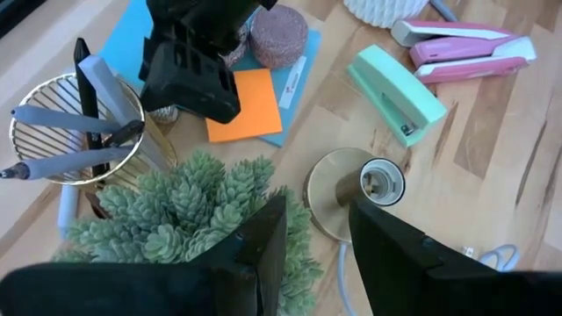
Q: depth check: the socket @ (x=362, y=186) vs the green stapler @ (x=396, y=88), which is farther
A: The green stapler is further.
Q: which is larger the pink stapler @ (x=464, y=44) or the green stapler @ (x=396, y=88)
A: The pink stapler, I'd say.
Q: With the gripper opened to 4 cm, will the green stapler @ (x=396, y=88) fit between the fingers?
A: No.
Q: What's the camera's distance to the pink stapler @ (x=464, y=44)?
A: 34.6 cm from the camera.
